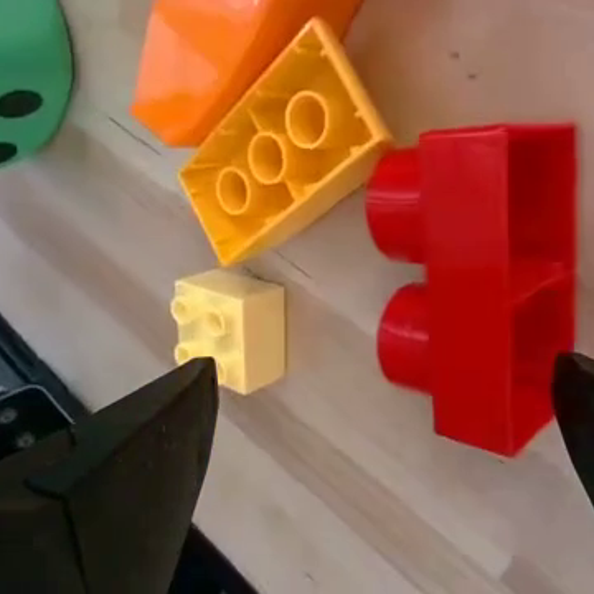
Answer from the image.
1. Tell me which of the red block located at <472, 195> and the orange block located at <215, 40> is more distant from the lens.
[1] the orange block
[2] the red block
[1]
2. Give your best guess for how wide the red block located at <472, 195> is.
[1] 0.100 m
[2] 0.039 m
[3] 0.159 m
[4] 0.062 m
[2]
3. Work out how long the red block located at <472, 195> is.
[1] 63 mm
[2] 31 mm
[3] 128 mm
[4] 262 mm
[1]
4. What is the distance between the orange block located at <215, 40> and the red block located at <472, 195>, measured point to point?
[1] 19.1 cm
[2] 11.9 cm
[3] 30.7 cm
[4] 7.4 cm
[4]
